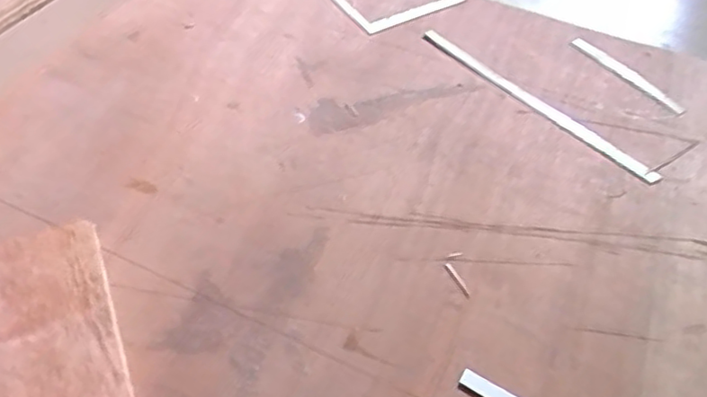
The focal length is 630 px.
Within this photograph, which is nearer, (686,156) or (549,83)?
(686,156)

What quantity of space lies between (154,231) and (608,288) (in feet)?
1.077

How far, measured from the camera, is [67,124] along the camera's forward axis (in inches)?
21.43

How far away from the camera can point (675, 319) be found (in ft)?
1.391

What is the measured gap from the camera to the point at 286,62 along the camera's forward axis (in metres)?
0.604

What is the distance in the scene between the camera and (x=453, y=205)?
48.7 cm

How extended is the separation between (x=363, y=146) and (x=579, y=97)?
8.30 inches

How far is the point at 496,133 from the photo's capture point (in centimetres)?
53.8

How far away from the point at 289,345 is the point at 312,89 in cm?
25.8

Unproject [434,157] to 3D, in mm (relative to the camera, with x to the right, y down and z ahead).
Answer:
(66, -34, 520)

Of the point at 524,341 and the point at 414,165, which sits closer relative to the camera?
the point at 524,341

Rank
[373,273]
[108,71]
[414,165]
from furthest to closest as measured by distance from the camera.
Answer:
[108,71], [414,165], [373,273]

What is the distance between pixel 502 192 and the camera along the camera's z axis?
0.494 meters

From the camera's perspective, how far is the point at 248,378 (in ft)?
1.284

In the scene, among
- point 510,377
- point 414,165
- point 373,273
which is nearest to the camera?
point 510,377

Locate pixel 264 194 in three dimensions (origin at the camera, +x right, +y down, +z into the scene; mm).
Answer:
(-69, -3, 490)

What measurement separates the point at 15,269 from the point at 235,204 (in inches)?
6.05

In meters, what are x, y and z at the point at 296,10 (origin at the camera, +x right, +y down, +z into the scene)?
(-0.060, -0.199, 0.668)

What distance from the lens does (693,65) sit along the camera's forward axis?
0.628 m

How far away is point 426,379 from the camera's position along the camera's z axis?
1.296 ft

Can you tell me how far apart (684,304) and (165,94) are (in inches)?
17.85

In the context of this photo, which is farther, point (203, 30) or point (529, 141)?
point (203, 30)

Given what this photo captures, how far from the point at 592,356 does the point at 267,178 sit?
0.269 m
